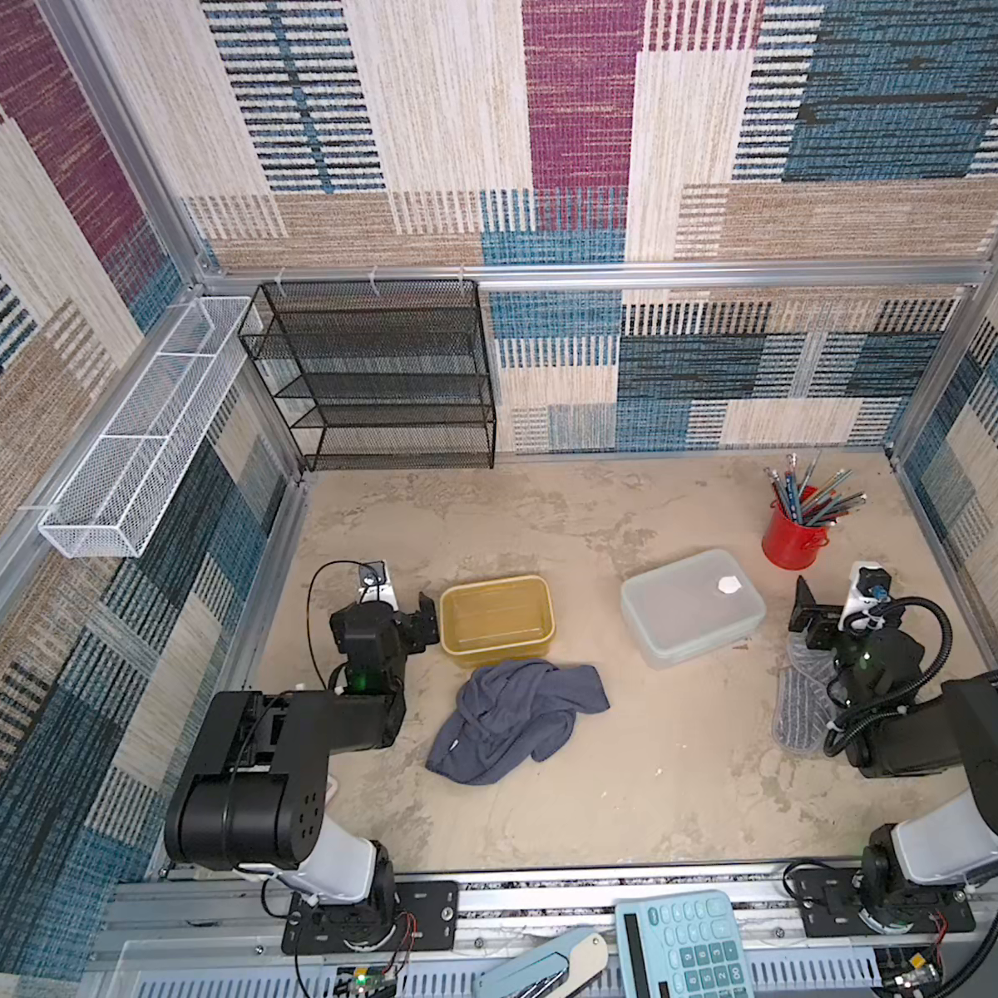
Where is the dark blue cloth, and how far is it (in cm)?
(501, 714), 86.1 cm
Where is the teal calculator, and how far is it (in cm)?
(664, 939), 71.5 cm
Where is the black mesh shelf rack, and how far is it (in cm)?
(355, 373), 111.3 cm
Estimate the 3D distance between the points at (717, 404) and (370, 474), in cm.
67.7
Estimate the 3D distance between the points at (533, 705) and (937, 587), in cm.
70.3
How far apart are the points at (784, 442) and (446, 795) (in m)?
0.897
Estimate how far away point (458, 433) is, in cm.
121.8
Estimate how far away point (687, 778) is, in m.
0.856
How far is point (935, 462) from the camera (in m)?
1.158
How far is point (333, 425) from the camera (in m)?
1.195
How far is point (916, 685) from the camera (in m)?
0.685
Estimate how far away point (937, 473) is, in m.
1.156
